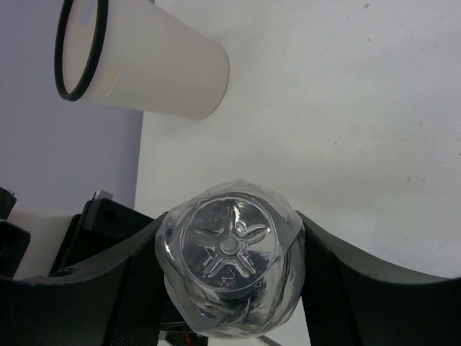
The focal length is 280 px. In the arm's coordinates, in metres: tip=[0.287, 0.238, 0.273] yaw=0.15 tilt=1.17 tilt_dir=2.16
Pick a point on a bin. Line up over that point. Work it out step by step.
Bin: pixel (155, 65)
Spot straight below the gripper: (390, 209)
Offset right in the picture ≈ -0.247 m
Offset up in the picture ≈ 0.206 m
Picture right, in the arm's axes = (cos(yaw), sin(yaw)) = (cos(0.15), sin(0.15)) = (0.989, 0.149)
Picture up, in the arm's axes = (-sin(yaw), cos(yaw)) = (-0.149, 0.989)
Move = offset right · picture right + offset up · picture up = -0.247 · (0.989, 0.149) + 0.206 · (-0.149, 0.989) = (-0.275, 0.167) m
Target = tip + move = (0.287, 0.238) + (-0.275, 0.167) = (0.012, 0.405) m
Length of the move = √((-0.275)² + 0.167²) = 0.322 m
Lined up already (within 0.02 m)? 0.322 ≥ 0.02, so no
